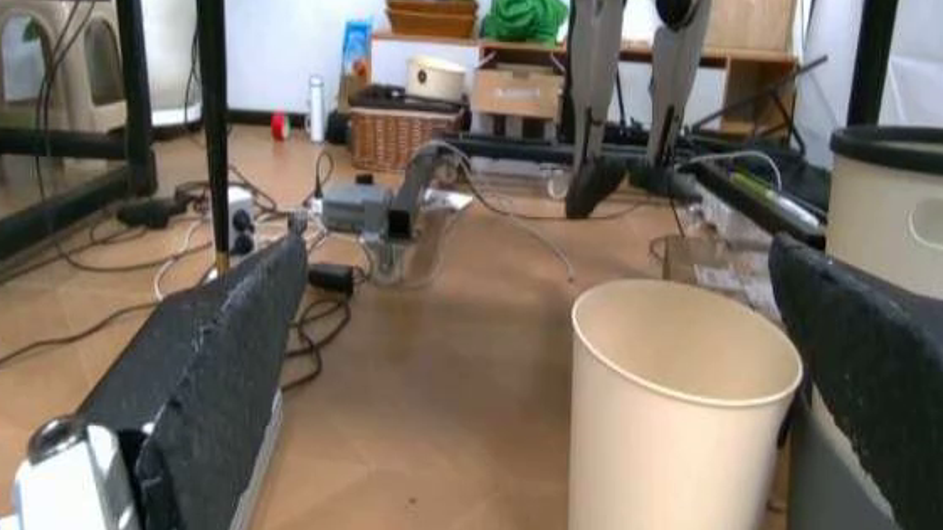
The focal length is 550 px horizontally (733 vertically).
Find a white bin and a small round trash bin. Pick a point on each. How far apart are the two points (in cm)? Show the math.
White bin: pixel (925, 199), depth ~ 36.4 cm
Small round trash bin: pixel (637, 519), depth ~ 51.4 cm
Offset across the image ~ 26.5 cm
Depth offset = 51.4 - 36.4 = 15.0 cm
Straight-line distance = sqrt(offset across the image**2 + depth offset**2) = sqrt(26.5**2 + 15.0**2) = 30.5 cm
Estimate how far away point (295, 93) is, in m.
2.665
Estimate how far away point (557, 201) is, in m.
1.947
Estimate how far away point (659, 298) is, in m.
0.660
